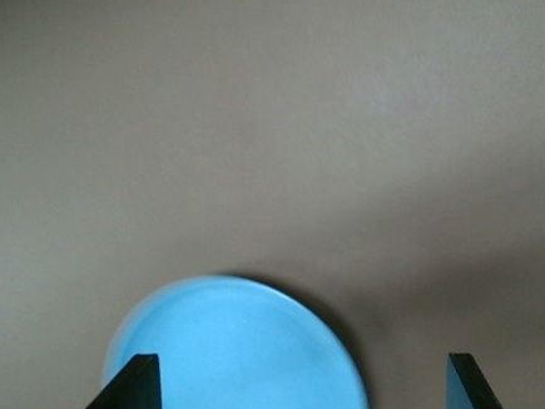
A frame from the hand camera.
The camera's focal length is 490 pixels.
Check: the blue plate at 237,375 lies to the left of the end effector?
yes
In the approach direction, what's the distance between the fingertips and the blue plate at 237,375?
19.2 cm
